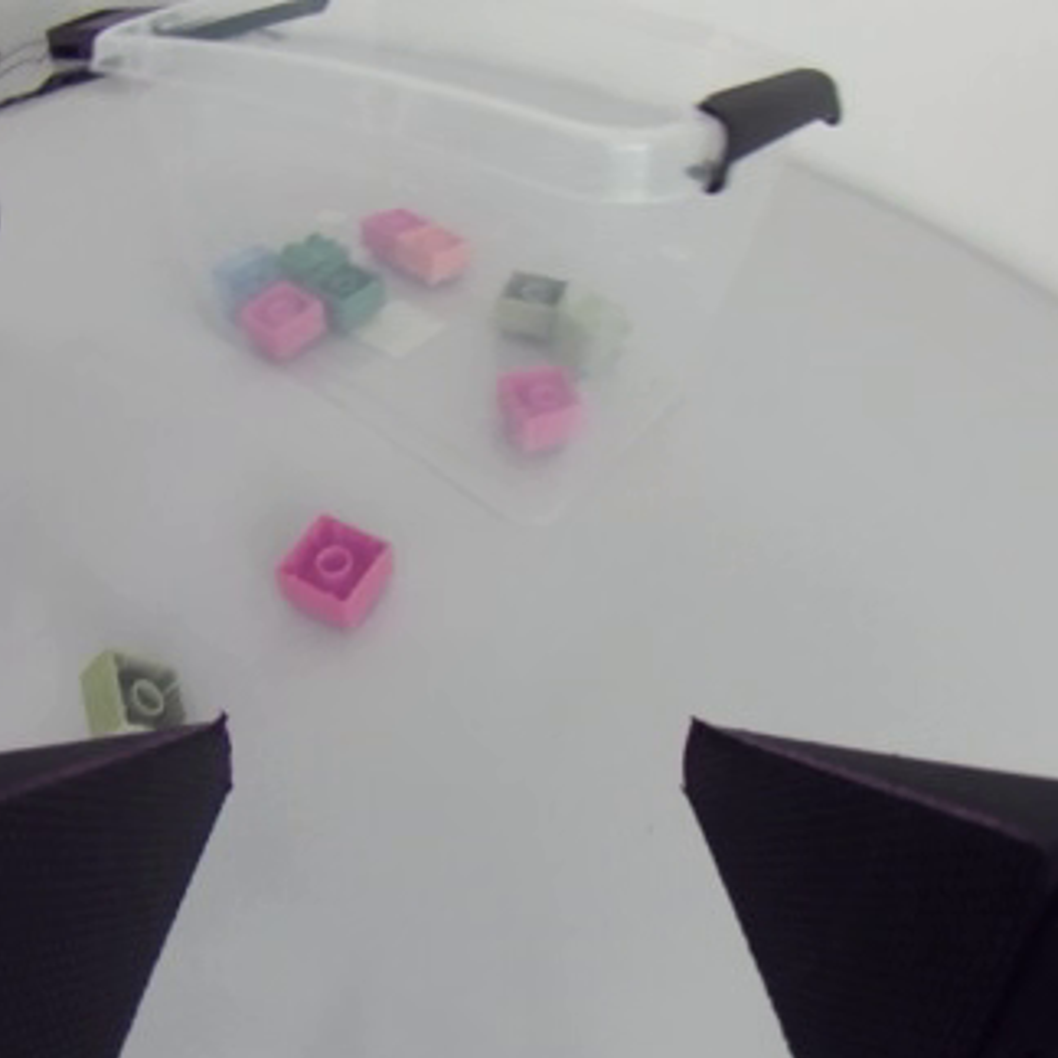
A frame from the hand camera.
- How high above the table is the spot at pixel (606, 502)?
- 0 millimeters
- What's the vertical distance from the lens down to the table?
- 238 millimeters
